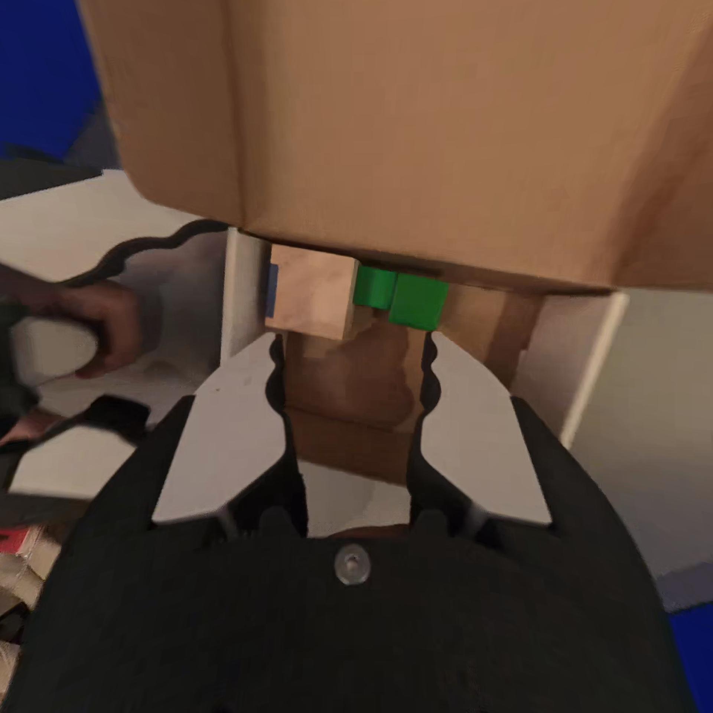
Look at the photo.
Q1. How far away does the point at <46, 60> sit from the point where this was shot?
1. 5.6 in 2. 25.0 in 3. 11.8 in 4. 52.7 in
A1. 1. 5.6 in

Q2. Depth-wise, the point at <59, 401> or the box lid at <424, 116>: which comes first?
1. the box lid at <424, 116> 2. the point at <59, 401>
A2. 1. the box lid at <424, 116>

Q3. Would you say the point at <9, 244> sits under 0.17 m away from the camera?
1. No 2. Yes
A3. 2. Yes

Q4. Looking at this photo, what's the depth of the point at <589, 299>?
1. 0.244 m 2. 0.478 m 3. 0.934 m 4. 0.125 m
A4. 4. 0.125 m

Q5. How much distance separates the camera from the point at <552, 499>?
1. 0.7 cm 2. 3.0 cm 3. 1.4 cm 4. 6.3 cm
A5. 4. 6.3 cm

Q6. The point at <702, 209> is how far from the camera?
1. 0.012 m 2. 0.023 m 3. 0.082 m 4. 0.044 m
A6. 3. 0.082 m

